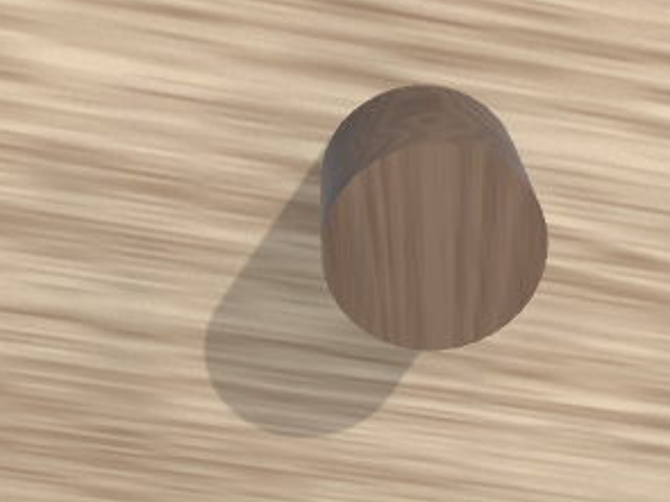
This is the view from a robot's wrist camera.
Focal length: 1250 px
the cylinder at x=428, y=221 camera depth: 0.203 meters.
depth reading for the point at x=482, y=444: 0.258 meters.
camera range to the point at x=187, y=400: 0.252 meters.
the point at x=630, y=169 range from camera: 0.233 meters.
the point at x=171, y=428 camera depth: 0.255 meters.
